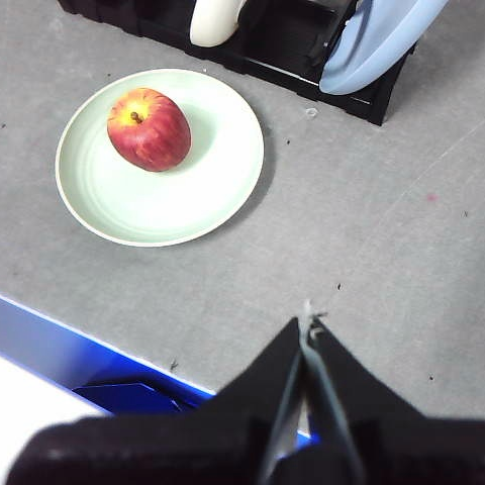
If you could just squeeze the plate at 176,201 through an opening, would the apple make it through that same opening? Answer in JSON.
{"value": "yes"}
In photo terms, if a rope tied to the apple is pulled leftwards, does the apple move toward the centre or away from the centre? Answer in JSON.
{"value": "away from the centre"}
